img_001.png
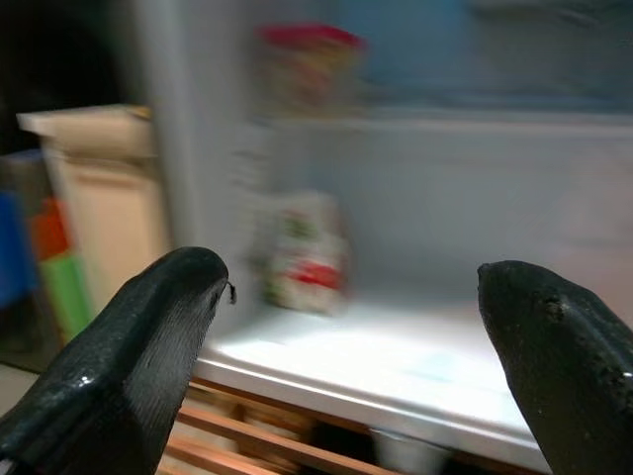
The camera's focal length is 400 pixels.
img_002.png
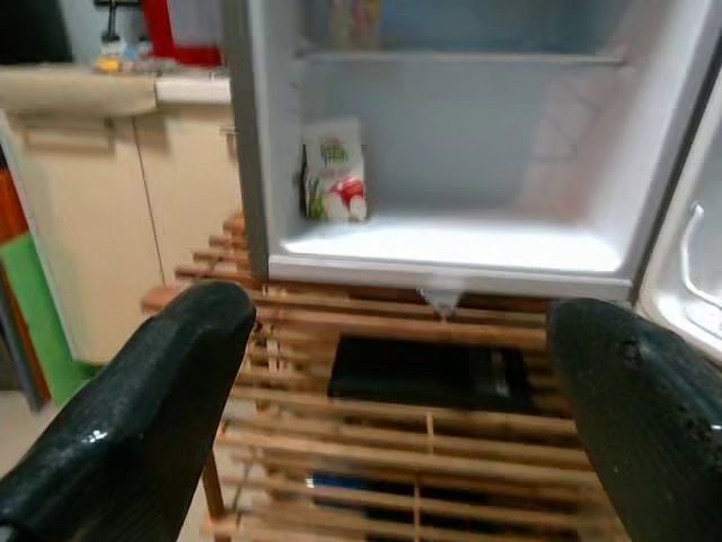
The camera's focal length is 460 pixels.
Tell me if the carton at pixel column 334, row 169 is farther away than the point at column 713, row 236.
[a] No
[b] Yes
[b] Yes
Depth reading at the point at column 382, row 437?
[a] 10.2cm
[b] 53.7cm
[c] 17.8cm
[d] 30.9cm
[b] 53.7cm
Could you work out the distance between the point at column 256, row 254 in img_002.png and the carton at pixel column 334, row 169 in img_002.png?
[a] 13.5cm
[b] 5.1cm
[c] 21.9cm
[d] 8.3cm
[a] 13.5cm
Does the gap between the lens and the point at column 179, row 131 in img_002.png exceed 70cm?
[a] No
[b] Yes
[b] Yes
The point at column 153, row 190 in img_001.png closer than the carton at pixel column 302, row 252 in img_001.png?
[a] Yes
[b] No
[a] Yes
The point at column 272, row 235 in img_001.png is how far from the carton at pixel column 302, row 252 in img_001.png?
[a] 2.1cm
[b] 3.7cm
[b] 3.7cm
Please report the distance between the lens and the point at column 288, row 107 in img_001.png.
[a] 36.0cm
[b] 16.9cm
[a] 36.0cm
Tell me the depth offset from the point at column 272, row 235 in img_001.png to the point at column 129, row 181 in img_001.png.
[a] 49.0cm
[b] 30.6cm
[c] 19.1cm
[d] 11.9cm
[a] 49.0cm
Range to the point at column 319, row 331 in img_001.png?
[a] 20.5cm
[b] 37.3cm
[b] 37.3cm
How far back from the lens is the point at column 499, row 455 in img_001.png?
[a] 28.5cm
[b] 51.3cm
[a] 28.5cm
